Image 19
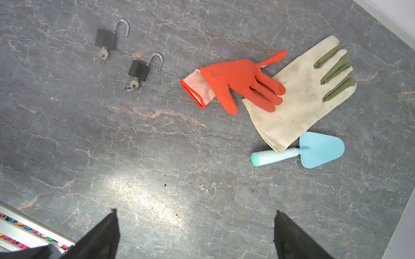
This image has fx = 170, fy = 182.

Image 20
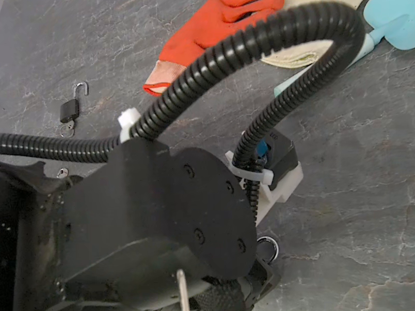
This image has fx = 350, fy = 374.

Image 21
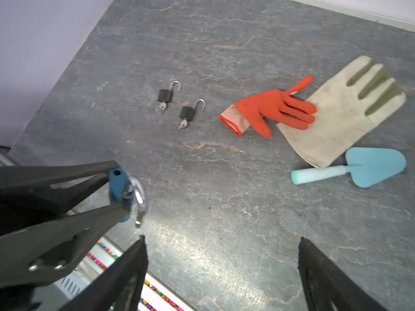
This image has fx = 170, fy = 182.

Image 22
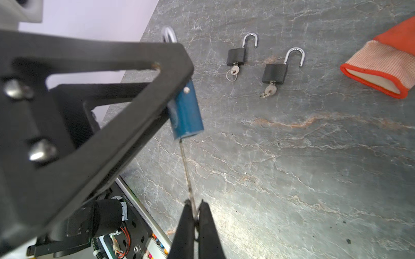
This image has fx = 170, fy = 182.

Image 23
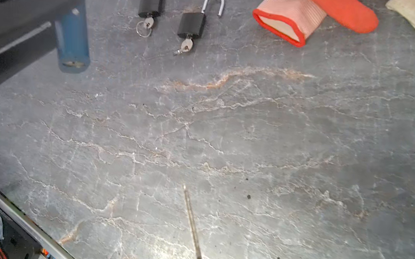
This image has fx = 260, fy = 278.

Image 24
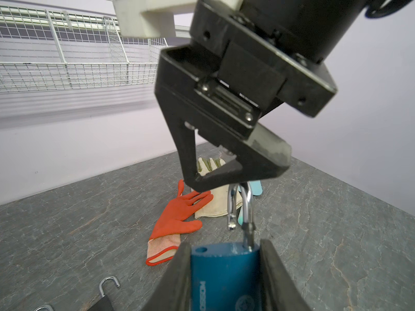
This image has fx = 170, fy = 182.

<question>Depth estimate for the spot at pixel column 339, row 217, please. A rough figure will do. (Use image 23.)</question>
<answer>Approx. 230 mm.</answer>
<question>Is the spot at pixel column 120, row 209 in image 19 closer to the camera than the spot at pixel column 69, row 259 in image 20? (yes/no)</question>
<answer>No.</answer>
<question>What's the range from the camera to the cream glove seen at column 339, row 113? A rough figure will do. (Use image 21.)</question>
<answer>Approx. 337 mm.</answer>
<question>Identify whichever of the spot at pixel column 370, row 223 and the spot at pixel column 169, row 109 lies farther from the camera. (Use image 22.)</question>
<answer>The spot at pixel column 370, row 223.</answer>
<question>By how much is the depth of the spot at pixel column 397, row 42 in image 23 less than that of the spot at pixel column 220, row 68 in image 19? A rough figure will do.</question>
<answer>71 mm.</answer>
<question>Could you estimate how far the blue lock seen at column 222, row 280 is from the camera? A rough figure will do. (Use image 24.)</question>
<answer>Approx. 86 mm.</answer>
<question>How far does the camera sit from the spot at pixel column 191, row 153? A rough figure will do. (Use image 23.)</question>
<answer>Approx. 299 mm.</answer>
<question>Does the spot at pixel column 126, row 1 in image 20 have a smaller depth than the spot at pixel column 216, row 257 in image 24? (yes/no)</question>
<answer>No.</answer>
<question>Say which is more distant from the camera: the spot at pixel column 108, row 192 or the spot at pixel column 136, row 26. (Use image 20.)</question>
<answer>The spot at pixel column 136, row 26.</answer>
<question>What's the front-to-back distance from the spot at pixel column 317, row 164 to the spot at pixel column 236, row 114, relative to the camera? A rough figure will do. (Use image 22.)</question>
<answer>Approx. 68 mm.</answer>
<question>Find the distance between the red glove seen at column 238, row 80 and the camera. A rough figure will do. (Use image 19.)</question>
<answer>Approx. 330 mm.</answer>
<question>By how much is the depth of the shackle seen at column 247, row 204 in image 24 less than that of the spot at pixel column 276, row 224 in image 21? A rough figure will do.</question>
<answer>241 mm.</answer>
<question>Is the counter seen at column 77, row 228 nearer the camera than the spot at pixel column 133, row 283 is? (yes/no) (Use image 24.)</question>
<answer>No.</answer>
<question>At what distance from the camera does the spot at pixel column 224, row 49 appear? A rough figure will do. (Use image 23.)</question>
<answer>Approx. 320 mm.</answer>
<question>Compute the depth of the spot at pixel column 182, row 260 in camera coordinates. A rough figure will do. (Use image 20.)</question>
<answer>Approx. 128 mm.</answer>
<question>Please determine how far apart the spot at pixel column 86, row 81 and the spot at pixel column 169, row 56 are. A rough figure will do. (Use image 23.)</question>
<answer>Approx. 142 mm.</answer>
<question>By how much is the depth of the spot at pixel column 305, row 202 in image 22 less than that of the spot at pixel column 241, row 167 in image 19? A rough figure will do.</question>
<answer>129 mm.</answer>
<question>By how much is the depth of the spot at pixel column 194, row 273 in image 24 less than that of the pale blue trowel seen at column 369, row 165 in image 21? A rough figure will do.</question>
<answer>217 mm.</answer>
